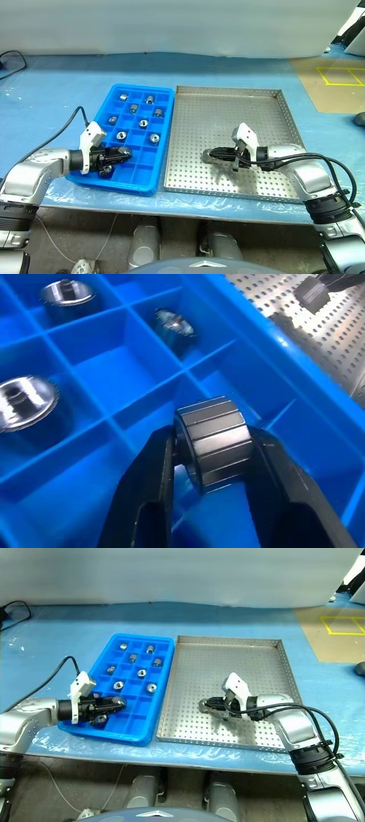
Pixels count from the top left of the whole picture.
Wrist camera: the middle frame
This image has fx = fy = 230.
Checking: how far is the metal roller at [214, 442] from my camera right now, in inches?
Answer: 2.9 in
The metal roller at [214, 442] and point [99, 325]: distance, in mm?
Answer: 106 mm
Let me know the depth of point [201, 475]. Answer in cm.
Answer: 7.4 cm
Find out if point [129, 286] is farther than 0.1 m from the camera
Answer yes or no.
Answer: Yes
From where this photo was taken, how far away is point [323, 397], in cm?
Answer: 12.8 cm
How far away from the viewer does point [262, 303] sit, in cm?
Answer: 26.5 cm
